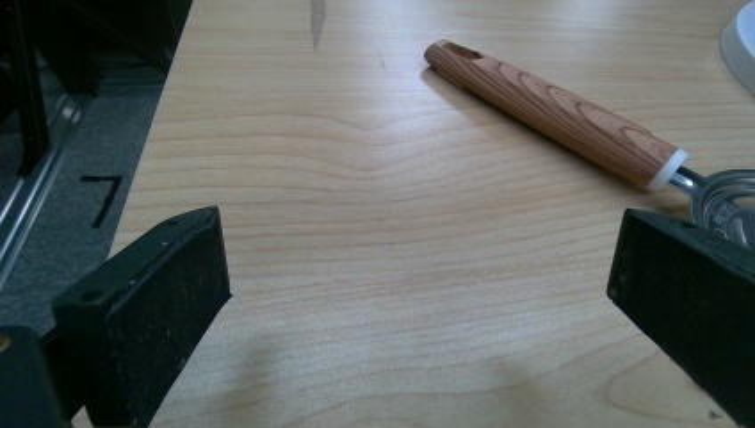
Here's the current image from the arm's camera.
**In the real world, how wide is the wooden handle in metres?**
0.019 metres

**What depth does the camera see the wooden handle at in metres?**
0.157 metres

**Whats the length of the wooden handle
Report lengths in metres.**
0.120 metres

